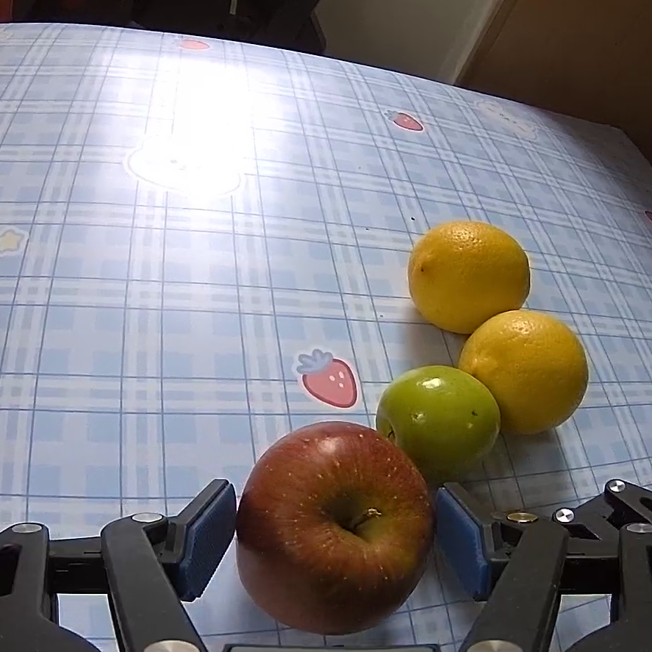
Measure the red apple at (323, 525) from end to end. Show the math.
Real span ~ 4.8 cm
Edge pixels: (239, 506), (429, 550)
Span in the image = sqrt((429 - 239)**2 + (550 - 506)**2) = 195 px
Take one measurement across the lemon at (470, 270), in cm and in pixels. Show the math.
Real span ~ 5.6 cm
Edge pixels: (413, 300), (519, 245)
Span in the image = sqrt((519 - 413)**2 + (300 - 245)**2) = 119 px
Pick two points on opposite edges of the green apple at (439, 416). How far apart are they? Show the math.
Real span ~ 4.2 cm
Edge pixels: (400, 376), (480, 458)
Span in the image = sqrt((480 - 400)**2 + (458 - 376)**2) = 115 px
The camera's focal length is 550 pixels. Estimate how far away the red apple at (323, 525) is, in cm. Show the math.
Distance = focal length * real span / span in the image = 550 * 4.8 / 195 = 13.5 cm
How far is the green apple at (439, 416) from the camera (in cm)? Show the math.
Distance = focal length * real span / span in the image = 550 * 4.2 / 115 = 20.1 cm
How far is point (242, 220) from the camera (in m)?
0.266
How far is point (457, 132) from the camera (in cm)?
39.8
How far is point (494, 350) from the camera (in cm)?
21.4
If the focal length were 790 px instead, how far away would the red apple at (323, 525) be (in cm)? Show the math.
Distance = focal length * real span / span in the image = 790 * 4.8 / 195 = 19.4 cm
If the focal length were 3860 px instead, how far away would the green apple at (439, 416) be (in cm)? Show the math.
Distance = focal length * real span / span in the image = 3860 * 4.2 / 115 = 141.0 cm
